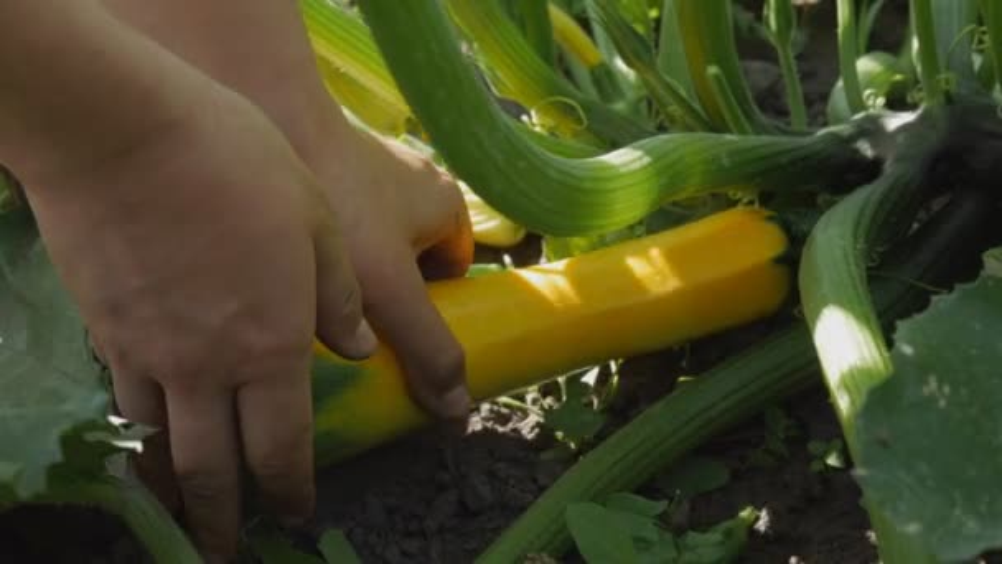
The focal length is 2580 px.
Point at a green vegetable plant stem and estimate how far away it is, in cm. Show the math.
Position in the image: (735, 393)
Endpoints: (478, 561), (992, 220)
Size in the image = √((992 − 478)² + (561 − 220)²) = 617 px
Actual size ≈ 24.9 cm
Distance from the camera = focal length × actual size ÷ size in the image = 2580 × 24.9 ÷ 617 = 104.1 cm
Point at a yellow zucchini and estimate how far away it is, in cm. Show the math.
Position in the image: (567, 320)
Endpoints: (317, 409), (788, 241)
Size in the image = √((788 − 317)² + (409 − 241)²) = 500 px
Actual size ≈ 20.4 cm
Distance from the camera = focal length × actual size ÷ size in the image = 2580 × 20.4 ÷ 500 = 105.3 cm
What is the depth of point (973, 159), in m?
1.084
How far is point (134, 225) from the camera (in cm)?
85.8
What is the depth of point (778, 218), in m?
1.093
